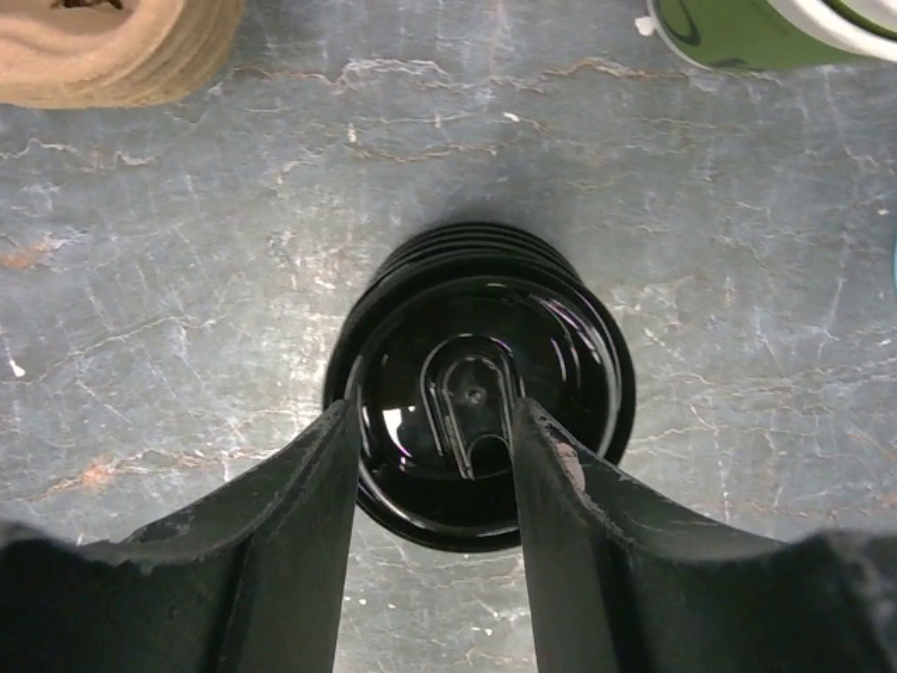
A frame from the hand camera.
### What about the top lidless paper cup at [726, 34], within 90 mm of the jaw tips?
Nope.

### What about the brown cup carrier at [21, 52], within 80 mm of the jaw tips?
Nope.

